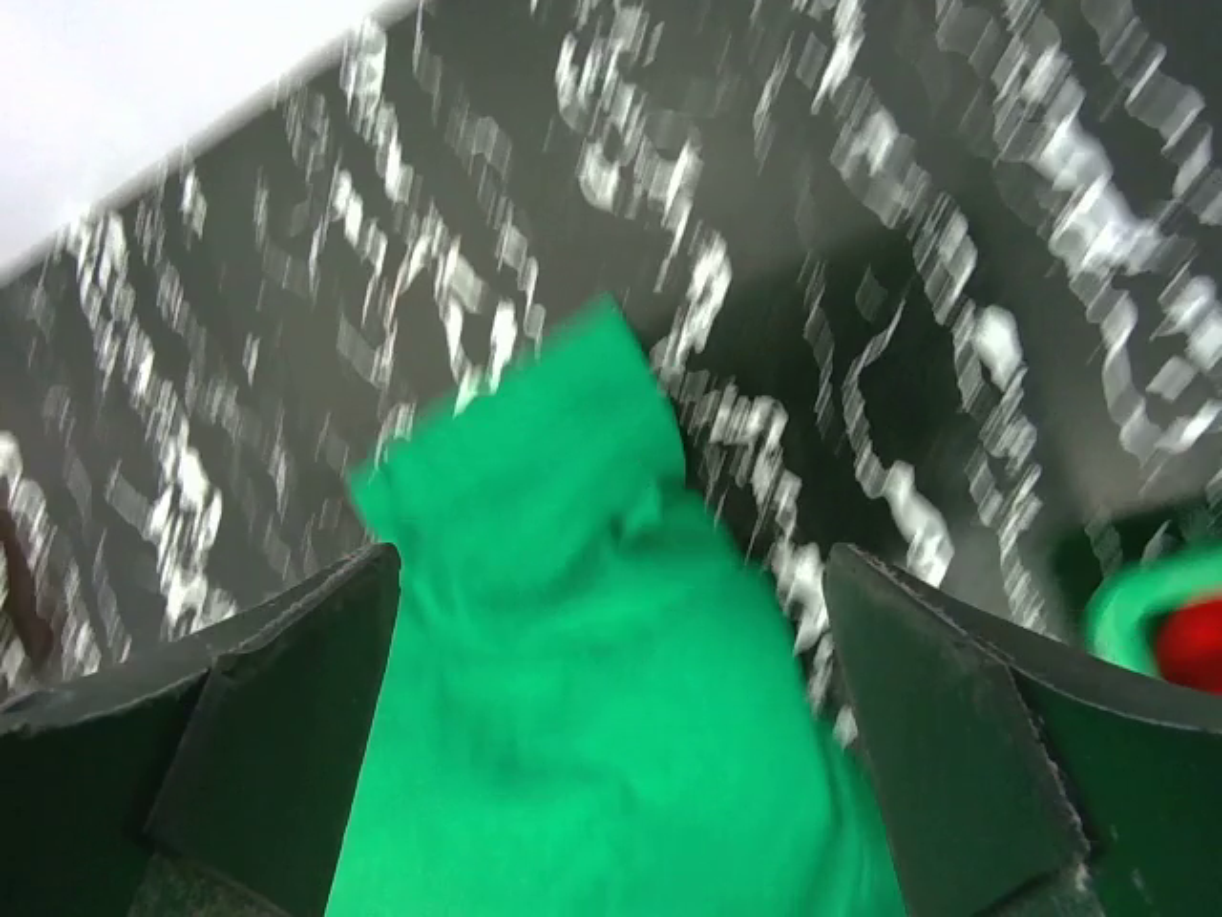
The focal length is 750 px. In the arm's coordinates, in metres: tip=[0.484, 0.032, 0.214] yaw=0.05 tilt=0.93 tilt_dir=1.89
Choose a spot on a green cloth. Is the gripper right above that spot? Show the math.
Green cloth: at (596, 740)
Where the gripper would land: (764, 513)
Offset right in the picture ≈ -0.073 m
Offset up in the picture ≈ -0.103 m
Picture right, in the arm's axes = (cos(yaw), sin(yaw)) = (cos(0.05), sin(0.05)) = (0.999, 0.050)
Picture up, in the arm's axes = (-sin(yaw), cos(yaw)) = (-0.050, 0.999)
Move = offset right · picture right + offset up · picture up = -0.073 · (0.999, 0.050) + (-0.103) · (-0.050, 0.999) = (-0.068, -0.107) m
New position = tip + move = (0.484, 0.032) + (-0.068, -0.107) = (0.416, -0.075) m
Length of the move = √((-0.068)² + (-0.107)²) = 0.127 m
Lined up (within 0.02 m)? 0.127 ≥ 0.02, so no
